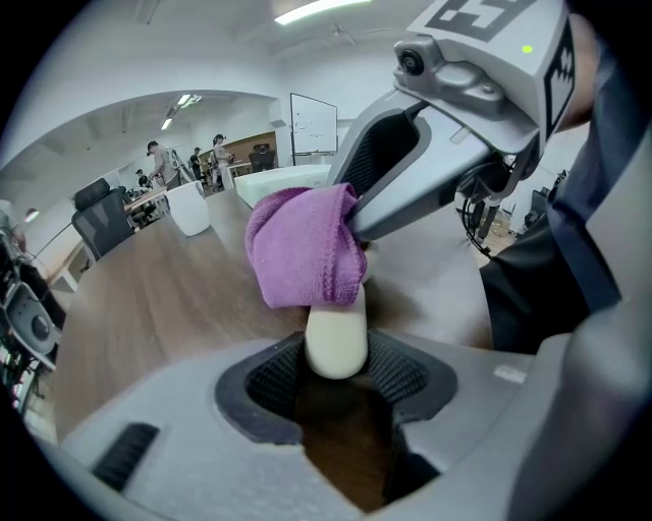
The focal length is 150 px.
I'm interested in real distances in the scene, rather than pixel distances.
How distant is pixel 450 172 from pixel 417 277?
4.77 inches

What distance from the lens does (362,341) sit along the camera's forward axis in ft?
0.224

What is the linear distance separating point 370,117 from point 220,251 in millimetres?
249

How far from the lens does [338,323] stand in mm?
73

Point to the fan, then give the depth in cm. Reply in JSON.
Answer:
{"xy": [335, 342], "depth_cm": 6.6}

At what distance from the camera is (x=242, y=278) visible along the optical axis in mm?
160

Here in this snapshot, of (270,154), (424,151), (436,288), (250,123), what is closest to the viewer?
(424,151)

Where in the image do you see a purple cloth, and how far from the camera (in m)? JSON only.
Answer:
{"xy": [303, 250], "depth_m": 0.098}

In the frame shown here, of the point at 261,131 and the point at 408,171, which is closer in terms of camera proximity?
the point at 408,171

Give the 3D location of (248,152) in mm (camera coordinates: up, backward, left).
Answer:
(2852, -3406, 2268)

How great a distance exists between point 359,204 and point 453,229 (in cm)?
27.3

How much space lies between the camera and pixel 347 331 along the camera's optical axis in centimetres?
7.0

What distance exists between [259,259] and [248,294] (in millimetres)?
59

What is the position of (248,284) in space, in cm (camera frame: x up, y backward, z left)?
(-3.0, -15.3, 9.0)

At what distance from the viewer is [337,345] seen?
2.56 inches

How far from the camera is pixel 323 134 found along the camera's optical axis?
229.1 centimetres

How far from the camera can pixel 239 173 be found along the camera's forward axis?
3563mm

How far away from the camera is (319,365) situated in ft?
0.204

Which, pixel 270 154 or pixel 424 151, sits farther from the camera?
pixel 270 154
